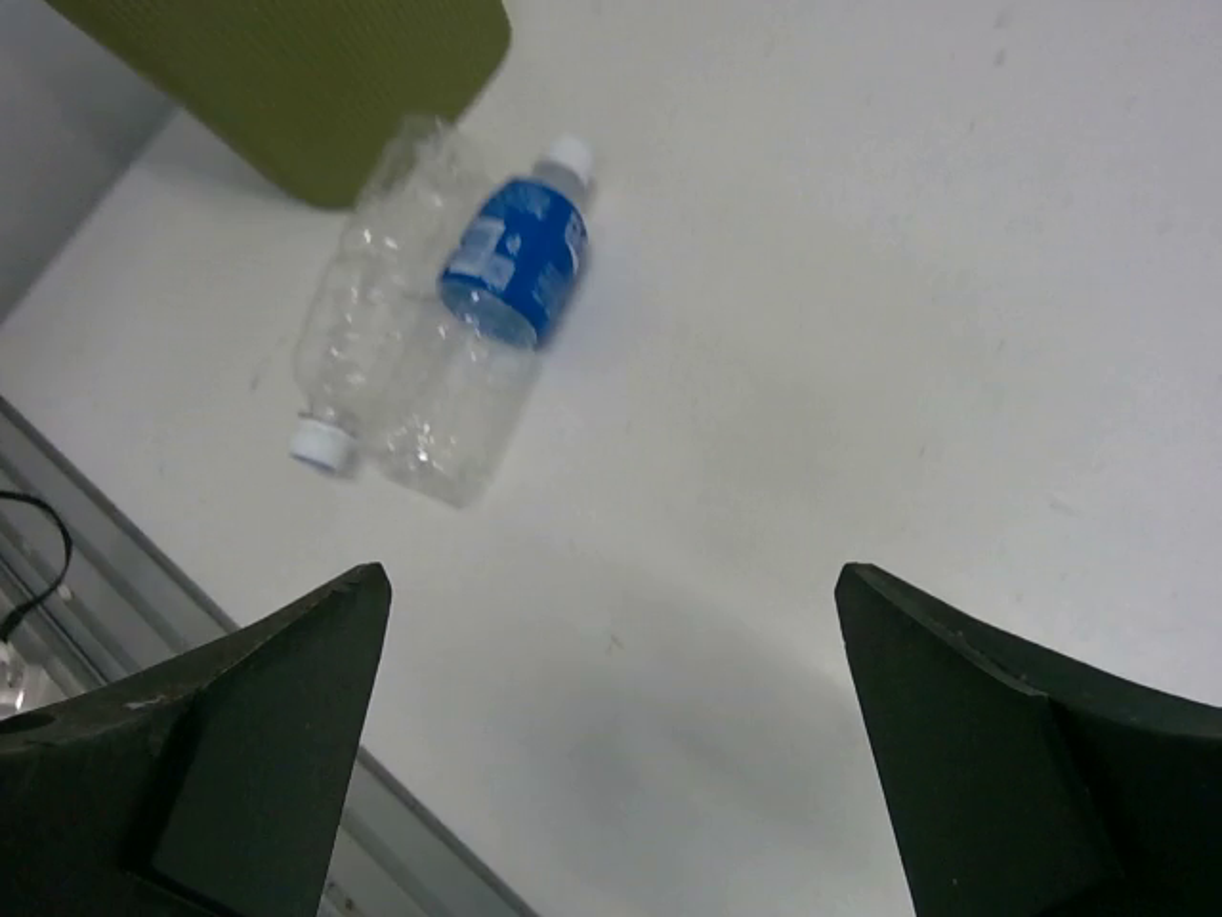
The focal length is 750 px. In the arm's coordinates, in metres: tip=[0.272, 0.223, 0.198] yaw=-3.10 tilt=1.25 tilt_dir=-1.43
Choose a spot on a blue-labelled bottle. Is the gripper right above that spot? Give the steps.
Blue-labelled bottle: at (468, 367)
Where the gripper would land: (753, 689)
Error right in the image ~ -0.148 m
Error up in the image ~ 0.184 m
Image right, in the arm's axes = (cos(yaw), sin(yaw)) = (cos(-3.10), sin(-3.10)) = (-0.999, -0.042)
Image up, in the arm's axes = (-sin(yaw), cos(yaw)) = (0.042, -0.999)
Move = error right * image right + error up * image up = -0.148 * (-0.999, -0.042) + 0.184 * (0.042, -0.999) = (0.156, -0.178) m
New position = tip + move = (0.272, 0.223) + (0.156, -0.178) = (0.428, 0.045) m
Distance to move = sqrt(0.156**2 + (-0.178)**2) = 0.237 m
Lined up (within 0.02 m)? 0.237 >= 0.02, so no
